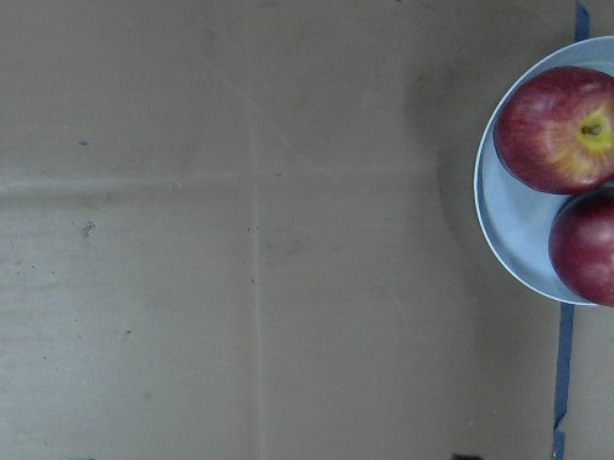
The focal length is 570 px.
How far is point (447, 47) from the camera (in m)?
0.397
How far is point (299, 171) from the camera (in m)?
0.410
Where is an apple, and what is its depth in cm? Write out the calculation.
Pixel: (560, 124)
Edge pixels: (557, 67), (557, 192)
Apparent size = 192 − 67 = 125 px
Real size ≈ 7.7 cm
Depth = focal length × real size ÷ apparent size = 570 × 7.7 ÷ 125 = 35.1 cm
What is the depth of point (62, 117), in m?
0.403
